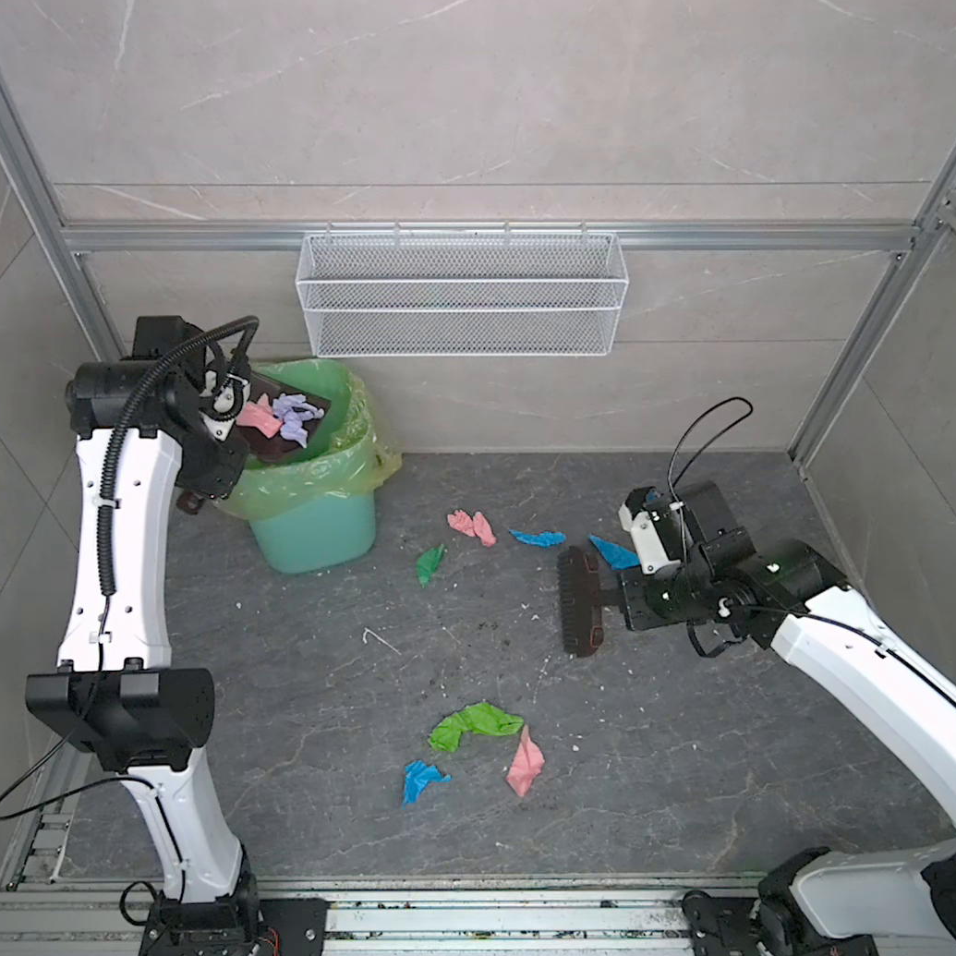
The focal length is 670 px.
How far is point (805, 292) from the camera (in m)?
1.025
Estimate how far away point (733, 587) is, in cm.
54.8
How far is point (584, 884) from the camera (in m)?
0.805
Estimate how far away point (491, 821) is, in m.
0.835
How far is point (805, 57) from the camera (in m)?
0.791
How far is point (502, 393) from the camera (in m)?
1.174
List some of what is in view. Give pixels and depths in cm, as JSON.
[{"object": "white wire mesh basket", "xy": [354, 306], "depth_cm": 95.5}, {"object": "blue paper scrap front", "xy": [418, 775], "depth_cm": 85.2}, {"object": "blue paper scrap", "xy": [545, 538], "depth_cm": 110.1}]
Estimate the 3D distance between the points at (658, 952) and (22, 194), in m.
1.194
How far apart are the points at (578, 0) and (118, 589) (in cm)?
76.0
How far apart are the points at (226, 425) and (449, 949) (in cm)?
62.1
